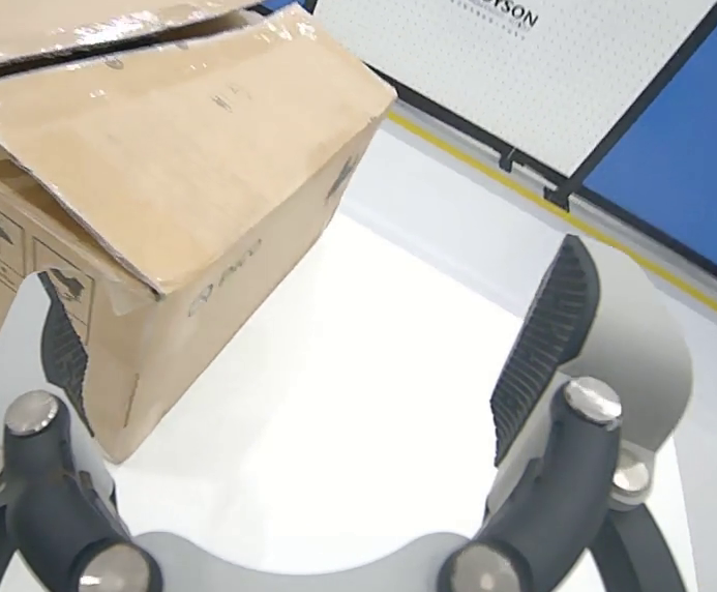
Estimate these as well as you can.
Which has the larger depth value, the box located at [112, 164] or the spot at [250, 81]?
I'd go with the spot at [250, 81].
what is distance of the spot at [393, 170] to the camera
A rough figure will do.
Somewhere near 199 centimeters.
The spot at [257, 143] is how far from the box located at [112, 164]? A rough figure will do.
~9 centimeters
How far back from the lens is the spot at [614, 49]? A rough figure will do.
Close to 206 centimeters.
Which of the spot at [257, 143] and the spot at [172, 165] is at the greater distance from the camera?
That would be the spot at [257, 143].
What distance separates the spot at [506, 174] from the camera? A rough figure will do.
I'd say 241 centimeters.
